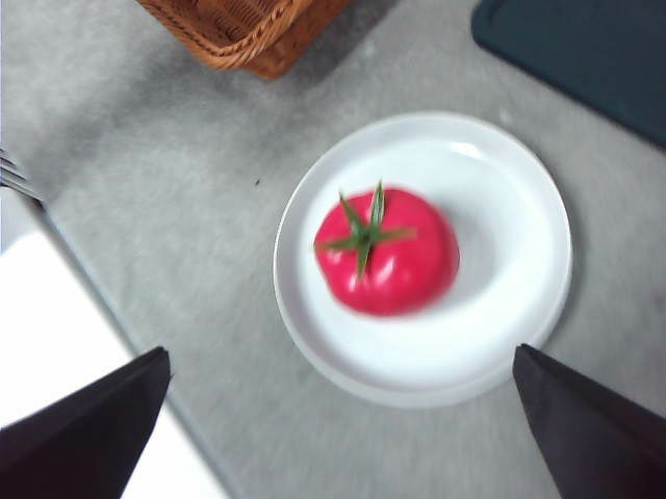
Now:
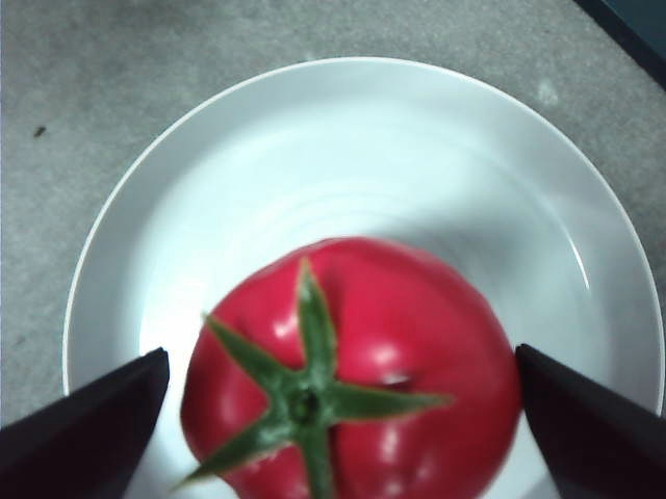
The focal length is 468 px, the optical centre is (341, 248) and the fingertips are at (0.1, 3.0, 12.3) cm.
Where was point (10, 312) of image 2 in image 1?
[247, 263]
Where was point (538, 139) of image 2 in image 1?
[495, 142]
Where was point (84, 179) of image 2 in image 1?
[278, 199]
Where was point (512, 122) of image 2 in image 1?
[482, 135]
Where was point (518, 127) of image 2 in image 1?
[485, 137]
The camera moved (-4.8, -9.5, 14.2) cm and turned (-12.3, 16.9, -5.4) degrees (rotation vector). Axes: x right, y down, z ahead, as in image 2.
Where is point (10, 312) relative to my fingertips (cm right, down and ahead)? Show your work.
Same point in image 1: (247, 263)
Lens distortion: small
Without the rotation = (247, 263) rotated by (12.3, -16.9, 5.4) degrees = (89, 139)
Disparity in y = 139 − 312 = -173 px
Pixels from centre = 139 − 248 = -109 px
Depth = (focal length × move down − pixels from centre × move ahead) ÷ disparity = (468 × (-9.5) − (-109) × 14.2) ÷ (-173) = (-4446 − (-1547.8)) ÷ (-173) = -2898.2 ÷ (-173) = 16.8 cm
Right of the camera = (x − centre x) × depth ÷ focal length = (10 − 341) × 16.8 ÷ 468 = -11.9 cm
Down from the camera = (y − centre y) × depth ÷ focal length = (312 − 248) × 16.8 ÷ 468 = 2.3 cm
Offset = (right, down, depth) − fingertips = (-11.9, 2.3, 16.8) − (0.1, 3.0, 12.3) = (-12.0, -0.7, 4.5) cm
Would the fingertips close on that exact spot? no
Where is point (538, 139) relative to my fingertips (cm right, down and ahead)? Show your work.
Same point in image 1: (495, 142)
Lens distortion: small
Without the rotation = (495, 142) rotated by (12.3, -16.9, 5.4) degrees = (371, 47)
Disparity in x = 371 − 538 = -167 px
Pixels from centre = 371 − 341 = 30 px
Depth = (focal length × move right − pixels from centre × move ahead) ÷ disparity = (468 × (-4.8) − 30 × 14.2) ÷ (-167) = (-2246.4 − 426) ÷ (-167) = -2672.4 ÷ (-167) = 16.0 cm
Right of the camera = (x − centre x) × depth ÷ focal length = (538 − 341) × 16.0 ÷ 468 = 6.7 cm
Down from the camera = (y − centre y) × depth ÷ focal length = (139 − 248) × 16.0 ÷ 468 = -3.7 cm
Offset = (right, down, depth) − fingertips = (6.7, -3.7, 16.0) − (0.1, 3.0, 12.3) = (6.6, -6.7, 3.7) cm
Would the fingertips close on that exact spot? no
